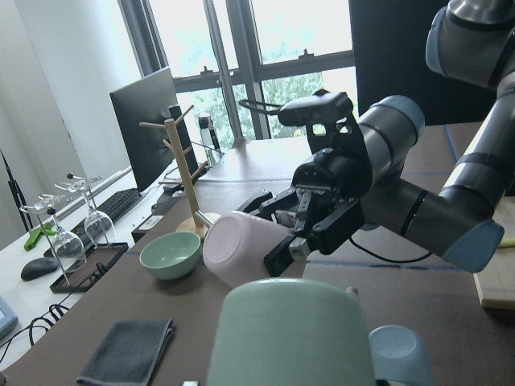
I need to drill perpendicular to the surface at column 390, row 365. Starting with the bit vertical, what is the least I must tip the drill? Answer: about 27 deg
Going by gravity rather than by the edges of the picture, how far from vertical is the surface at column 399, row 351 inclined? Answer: about 86 deg
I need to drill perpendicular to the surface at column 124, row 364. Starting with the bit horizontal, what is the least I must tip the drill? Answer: about 88 deg
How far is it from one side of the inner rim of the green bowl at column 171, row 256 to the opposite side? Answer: about 124 mm
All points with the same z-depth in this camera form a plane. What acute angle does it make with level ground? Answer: about 65 deg
